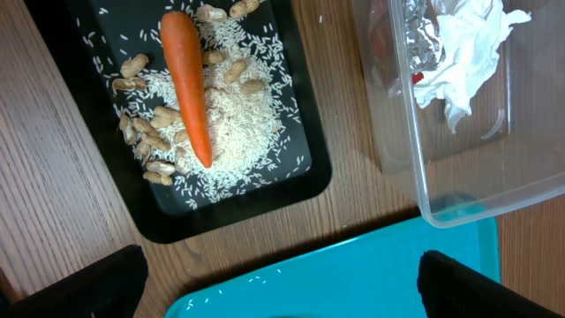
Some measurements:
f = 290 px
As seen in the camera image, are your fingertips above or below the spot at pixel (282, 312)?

The fingertips appear above the spot at pixel (282, 312) in the camera image.

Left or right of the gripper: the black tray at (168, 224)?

The answer is left.

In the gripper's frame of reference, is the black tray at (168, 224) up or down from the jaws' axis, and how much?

Move 11.4 cm down.

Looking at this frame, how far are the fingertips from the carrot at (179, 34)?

Roughly 20.6 cm.

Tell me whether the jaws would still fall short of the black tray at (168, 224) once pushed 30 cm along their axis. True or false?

false

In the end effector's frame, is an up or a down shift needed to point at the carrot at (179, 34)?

It's up.

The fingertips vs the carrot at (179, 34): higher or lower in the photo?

The fingertips are lower in the photo.

